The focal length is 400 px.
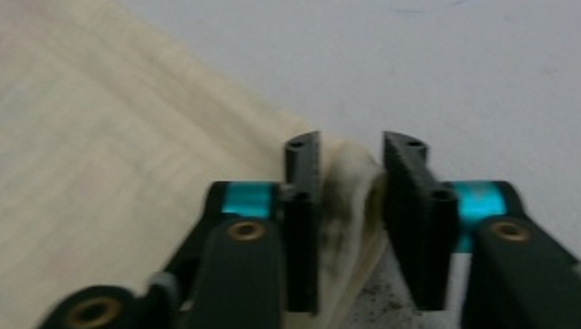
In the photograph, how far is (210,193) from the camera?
8.1cm

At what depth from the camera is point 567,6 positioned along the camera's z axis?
0.135m

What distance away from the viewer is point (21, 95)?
0.465 ft

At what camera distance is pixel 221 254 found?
63mm

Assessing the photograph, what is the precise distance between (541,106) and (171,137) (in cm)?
11.0

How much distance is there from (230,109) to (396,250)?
5.8 cm

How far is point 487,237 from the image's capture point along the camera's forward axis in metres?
0.065

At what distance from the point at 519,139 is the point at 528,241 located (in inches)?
2.43

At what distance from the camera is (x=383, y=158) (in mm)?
94

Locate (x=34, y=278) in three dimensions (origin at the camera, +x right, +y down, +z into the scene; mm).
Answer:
(-68, 30, 111)

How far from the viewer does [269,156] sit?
0.104 metres

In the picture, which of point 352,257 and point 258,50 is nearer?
point 352,257

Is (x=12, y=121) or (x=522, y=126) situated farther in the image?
(x=12, y=121)

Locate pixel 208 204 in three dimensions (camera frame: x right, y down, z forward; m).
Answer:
(-0.016, 0.008, 0.079)

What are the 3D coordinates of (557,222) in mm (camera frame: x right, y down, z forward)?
(70, 15, 102)

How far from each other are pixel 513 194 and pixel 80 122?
127 mm

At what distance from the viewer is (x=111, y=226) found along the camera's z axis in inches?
4.54

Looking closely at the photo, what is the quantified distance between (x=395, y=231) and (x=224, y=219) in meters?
0.036

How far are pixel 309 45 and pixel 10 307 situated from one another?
11.6 cm

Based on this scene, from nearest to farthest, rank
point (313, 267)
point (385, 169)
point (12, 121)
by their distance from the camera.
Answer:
point (313, 267)
point (385, 169)
point (12, 121)

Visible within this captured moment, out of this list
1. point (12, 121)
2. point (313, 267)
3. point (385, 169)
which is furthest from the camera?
point (12, 121)

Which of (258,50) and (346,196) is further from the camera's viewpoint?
(258,50)

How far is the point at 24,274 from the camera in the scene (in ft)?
0.366
